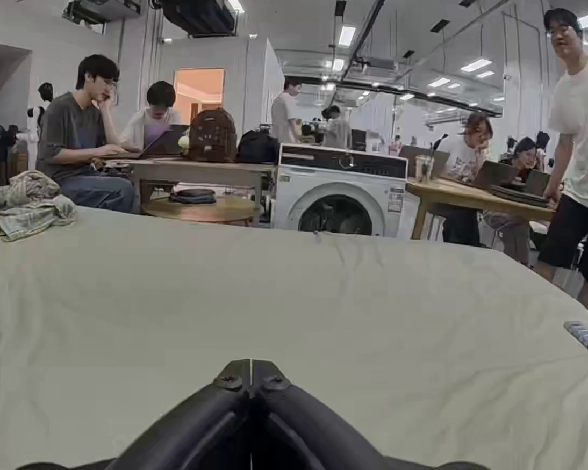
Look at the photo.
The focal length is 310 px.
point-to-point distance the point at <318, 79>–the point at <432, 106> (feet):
10.4
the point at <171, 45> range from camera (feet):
17.6
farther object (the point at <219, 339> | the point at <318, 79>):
point at <318, 79>
